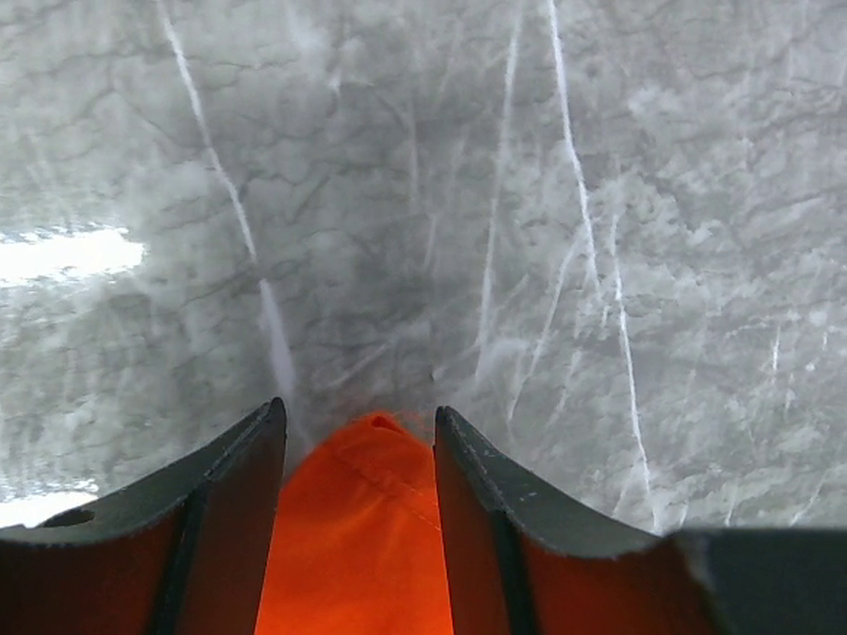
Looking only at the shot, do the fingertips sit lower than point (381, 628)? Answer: No.
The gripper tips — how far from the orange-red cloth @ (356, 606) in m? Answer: 0.063 metres.
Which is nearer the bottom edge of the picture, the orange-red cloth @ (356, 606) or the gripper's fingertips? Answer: The orange-red cloth @ (356, 606).
